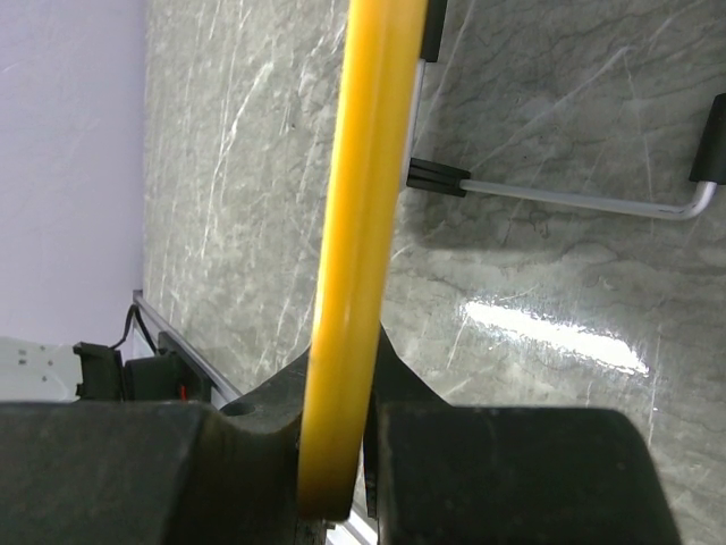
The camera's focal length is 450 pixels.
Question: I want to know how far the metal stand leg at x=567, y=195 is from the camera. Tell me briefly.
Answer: I'd say 18.1 cm.

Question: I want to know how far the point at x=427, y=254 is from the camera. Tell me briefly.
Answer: I'd say 24.4 cm.

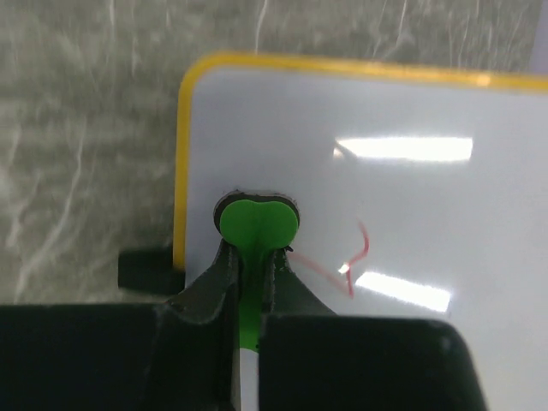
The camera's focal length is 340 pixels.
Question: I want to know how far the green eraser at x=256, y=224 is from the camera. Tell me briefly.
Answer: I'd say 12.5 cm.

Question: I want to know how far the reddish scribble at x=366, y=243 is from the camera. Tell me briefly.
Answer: I'd say 15.2 cm.

